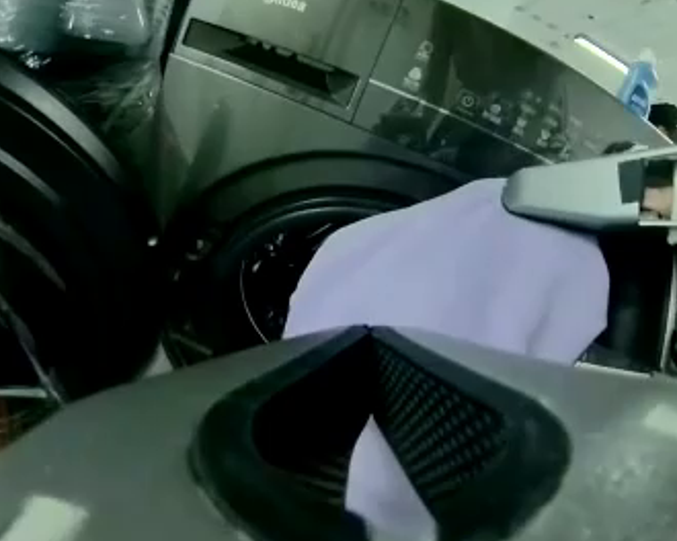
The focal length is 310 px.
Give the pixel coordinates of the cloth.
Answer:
(454, 281)

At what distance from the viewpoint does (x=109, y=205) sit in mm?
224

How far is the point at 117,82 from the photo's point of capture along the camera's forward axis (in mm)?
417

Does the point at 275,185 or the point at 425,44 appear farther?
the point at 275,185

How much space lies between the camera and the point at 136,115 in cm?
49.9

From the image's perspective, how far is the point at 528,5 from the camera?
1.825 metres

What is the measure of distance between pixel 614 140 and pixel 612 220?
0.747 feet

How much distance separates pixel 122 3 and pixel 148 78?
187 millimetres

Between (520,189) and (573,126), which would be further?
(573,126)

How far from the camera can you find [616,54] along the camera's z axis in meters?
1.793

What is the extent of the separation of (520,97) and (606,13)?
2984 mm

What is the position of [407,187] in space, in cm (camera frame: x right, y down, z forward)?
(6.4, -7.5, 27.4)

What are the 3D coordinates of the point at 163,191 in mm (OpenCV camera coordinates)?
(-195, -77, 310)

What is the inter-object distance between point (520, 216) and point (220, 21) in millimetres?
302

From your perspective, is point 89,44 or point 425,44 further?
point 89,44

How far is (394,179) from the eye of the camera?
0.271 meters

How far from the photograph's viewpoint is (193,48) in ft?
0.766

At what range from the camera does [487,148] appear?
0.789 ft
